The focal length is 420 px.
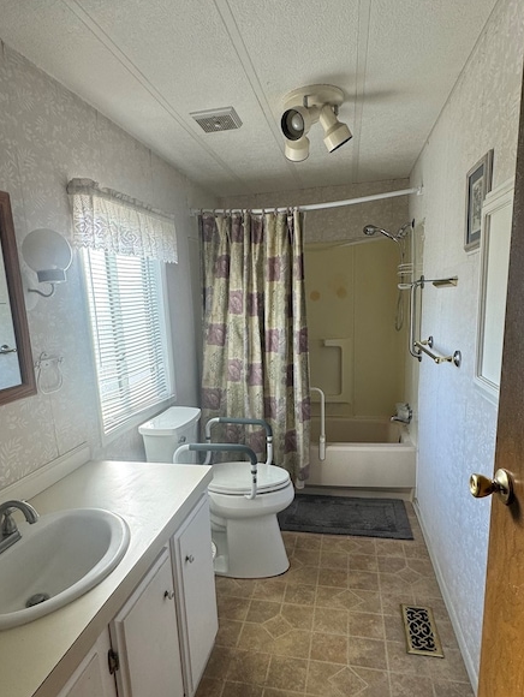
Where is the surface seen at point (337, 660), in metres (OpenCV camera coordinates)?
(0.31, 1.29, 1.62)

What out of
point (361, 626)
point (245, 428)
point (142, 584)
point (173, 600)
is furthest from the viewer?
point (245, 428)

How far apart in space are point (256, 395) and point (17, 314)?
5.82 feet

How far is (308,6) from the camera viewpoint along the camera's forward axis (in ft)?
4.38

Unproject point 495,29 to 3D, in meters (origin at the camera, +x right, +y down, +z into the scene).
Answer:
(0.72, -0.97, 1.41)

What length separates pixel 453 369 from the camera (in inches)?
74.2

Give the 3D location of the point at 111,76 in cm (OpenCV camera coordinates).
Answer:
(-57, -100, 162)

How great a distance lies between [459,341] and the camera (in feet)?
5.86

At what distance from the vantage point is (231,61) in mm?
1587

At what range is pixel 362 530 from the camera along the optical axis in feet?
8.41

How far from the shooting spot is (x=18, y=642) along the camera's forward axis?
0.75m

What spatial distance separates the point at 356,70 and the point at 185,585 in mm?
2006

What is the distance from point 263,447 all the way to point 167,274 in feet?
4.34

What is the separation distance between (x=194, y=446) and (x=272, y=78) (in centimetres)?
166

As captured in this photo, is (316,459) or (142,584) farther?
(316,459)

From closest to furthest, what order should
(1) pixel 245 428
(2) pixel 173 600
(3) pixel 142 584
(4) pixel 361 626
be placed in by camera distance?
(3) pixel 142 584, (2) pixel 173 600, (4) pixel 361 626, (1) pixel 245 428

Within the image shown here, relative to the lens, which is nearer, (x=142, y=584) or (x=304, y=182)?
(x=142, y=584)

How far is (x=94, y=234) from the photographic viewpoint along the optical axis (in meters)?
1.70

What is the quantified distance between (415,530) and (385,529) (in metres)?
0.18

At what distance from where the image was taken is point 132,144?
219 centimetres

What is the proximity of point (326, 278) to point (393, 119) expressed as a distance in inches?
64.2

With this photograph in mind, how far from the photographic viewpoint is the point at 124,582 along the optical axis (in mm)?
941
